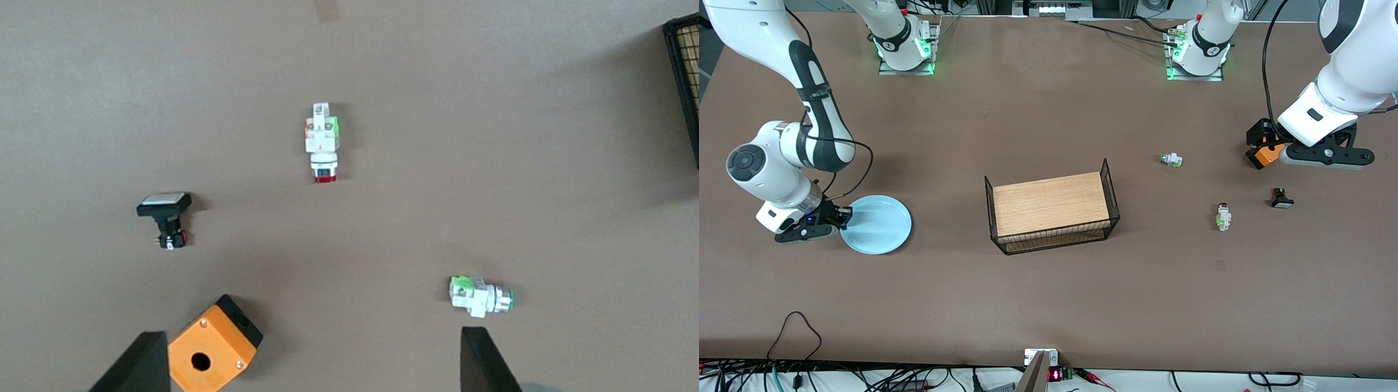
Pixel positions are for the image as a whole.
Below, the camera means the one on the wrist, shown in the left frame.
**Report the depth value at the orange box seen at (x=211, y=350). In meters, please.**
0.519 m

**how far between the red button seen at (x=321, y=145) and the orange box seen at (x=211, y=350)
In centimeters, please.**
24.6 cm

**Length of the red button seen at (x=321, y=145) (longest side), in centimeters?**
8.2 cm

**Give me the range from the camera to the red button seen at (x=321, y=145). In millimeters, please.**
504 mm

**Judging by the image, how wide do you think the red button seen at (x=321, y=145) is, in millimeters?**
35 mm

